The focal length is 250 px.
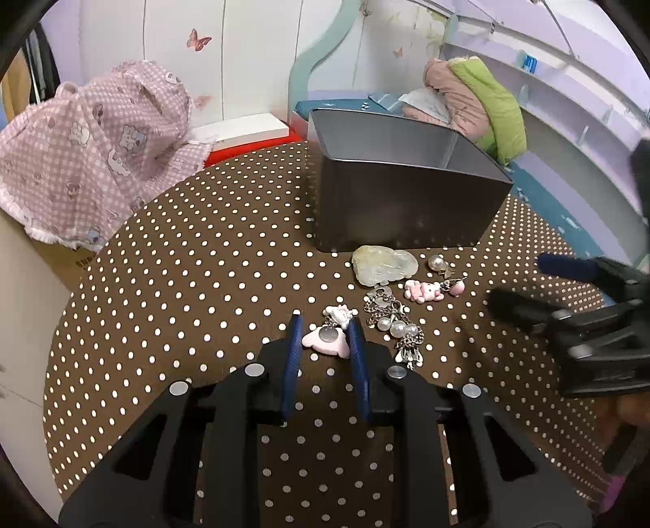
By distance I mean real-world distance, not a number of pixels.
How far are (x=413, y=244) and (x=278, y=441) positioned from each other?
0.152 meters

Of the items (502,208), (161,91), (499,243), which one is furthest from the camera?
(161,91)

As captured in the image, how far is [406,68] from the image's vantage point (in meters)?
1.282

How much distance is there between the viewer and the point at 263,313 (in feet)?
0.440

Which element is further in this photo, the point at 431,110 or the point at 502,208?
the point at 431,110

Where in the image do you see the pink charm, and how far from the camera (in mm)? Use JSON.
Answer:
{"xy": [327, 340], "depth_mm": 122}

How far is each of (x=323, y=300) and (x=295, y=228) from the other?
6.2cm

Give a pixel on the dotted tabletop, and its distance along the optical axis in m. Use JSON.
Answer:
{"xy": [195, 275], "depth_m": 0.144}

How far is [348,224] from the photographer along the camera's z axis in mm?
150

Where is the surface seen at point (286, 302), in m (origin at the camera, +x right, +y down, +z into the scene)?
(-0.022, 0.023, 0.140)

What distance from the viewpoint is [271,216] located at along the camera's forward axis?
0.605ft

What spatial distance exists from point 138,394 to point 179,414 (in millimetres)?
80

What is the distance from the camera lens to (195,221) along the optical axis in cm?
17.4

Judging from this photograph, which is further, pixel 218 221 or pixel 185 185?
pixel 185 185

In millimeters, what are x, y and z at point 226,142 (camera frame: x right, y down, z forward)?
(-442, -533, 961)

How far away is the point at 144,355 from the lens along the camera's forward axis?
105 millimetres

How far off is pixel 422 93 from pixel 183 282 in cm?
149.2

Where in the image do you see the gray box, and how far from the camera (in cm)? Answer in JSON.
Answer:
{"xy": [400, 202], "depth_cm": 14.1}

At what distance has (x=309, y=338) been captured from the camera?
0.123m

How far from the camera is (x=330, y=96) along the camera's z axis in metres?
1.278
